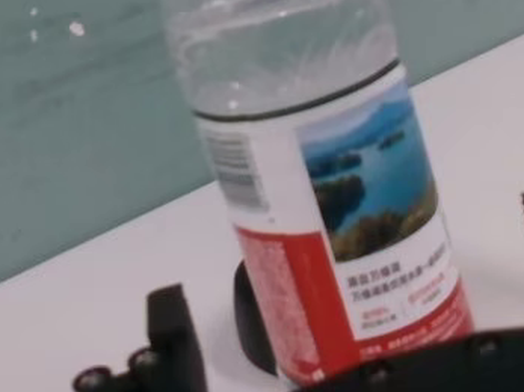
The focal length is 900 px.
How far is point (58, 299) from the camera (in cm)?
48.7
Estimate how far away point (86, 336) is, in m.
0.44
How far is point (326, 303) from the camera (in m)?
0.26
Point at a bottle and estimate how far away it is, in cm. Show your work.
Position in the image: (281, 35)
Edge pixels: (180, 79), (387, 13)
Size in the image = √((387 − 180)² + (79 − 13)²) = 217 px
True size ≈ 6.1 cm
Distance = focal length × true size ÷ size in the image = 900 × 6.1 ÷ 217 = 25.3 cm
